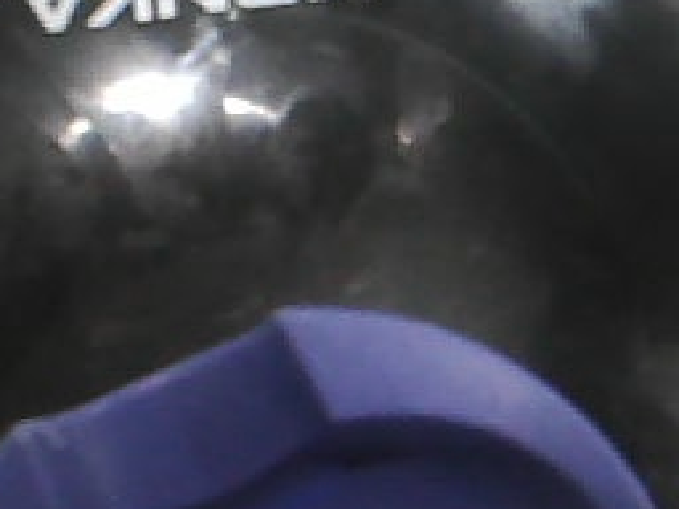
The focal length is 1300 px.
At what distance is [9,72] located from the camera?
5.84 inches

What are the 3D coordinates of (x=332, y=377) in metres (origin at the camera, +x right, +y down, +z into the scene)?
(0.000, 0.008, 0.084)

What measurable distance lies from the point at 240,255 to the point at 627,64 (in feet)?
0.163

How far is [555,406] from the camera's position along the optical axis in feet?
0.292

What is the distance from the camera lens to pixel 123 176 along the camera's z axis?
0.151 metres

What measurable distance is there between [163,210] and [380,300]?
1.10 inches

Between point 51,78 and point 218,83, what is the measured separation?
19 mm

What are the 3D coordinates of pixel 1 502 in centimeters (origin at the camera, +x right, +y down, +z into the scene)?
(-2.2, 1.6, 8.4)

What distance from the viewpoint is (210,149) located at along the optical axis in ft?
0.497

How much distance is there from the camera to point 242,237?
153mm

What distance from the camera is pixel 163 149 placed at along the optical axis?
0.151 metres

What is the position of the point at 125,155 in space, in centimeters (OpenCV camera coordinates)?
(-2.5, -1.2, 15.1)

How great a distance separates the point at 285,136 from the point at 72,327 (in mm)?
34

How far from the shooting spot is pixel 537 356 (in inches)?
6.25

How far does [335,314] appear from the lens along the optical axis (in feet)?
0.291

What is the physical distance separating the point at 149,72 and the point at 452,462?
0.254 feet

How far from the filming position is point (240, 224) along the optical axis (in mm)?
153
